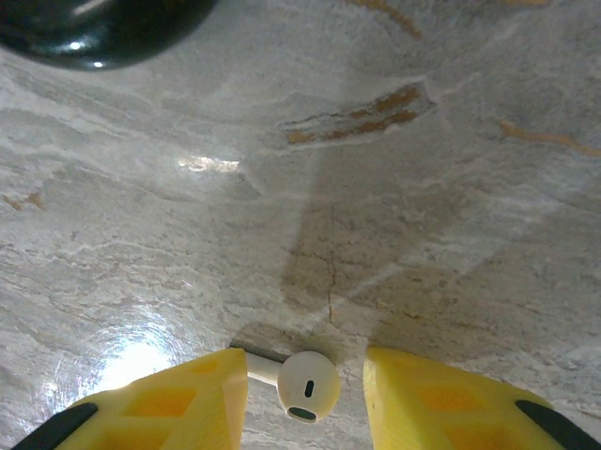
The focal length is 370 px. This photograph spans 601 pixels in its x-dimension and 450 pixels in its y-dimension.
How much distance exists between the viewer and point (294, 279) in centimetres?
8.3

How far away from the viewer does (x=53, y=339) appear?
122 mm

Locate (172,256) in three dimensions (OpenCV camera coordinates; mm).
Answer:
(-31, 7, 87)

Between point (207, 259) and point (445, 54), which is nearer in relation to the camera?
point (445, 54)

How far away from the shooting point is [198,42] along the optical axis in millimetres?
58

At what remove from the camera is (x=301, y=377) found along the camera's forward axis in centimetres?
9.2

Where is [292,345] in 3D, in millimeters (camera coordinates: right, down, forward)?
(-2, 32, 96)

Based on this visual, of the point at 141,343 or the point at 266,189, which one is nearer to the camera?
the point at 266,189

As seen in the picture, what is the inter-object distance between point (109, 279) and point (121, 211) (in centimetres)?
2.6

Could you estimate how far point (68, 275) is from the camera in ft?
0.329

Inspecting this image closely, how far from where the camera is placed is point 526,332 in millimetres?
77

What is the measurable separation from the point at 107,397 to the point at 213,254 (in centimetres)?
3.4

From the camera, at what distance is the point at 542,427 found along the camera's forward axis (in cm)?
5.5

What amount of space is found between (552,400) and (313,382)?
58 mm

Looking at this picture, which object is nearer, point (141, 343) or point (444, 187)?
point (444, 187)

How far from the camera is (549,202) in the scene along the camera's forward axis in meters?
0.061

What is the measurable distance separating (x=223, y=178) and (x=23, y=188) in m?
0.052

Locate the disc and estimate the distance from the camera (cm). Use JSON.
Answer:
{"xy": [94, 28], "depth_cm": 4.3}
